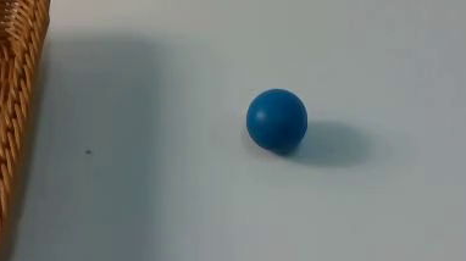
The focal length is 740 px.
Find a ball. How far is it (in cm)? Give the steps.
Position in the image: (277, 121)
Opposite edges: (247, 111), (307, 131)
Span in the image = sqrt((307 - 247)^2 + (131 - 111)^2) = 63 px
True span ≈ 4.3 cm
Distance = focal length * true span / span in the image = 740 * 4.3 / 63 = 50.5 cm
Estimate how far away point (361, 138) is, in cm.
53.6
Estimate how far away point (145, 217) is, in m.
0.490
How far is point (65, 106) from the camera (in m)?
0.561
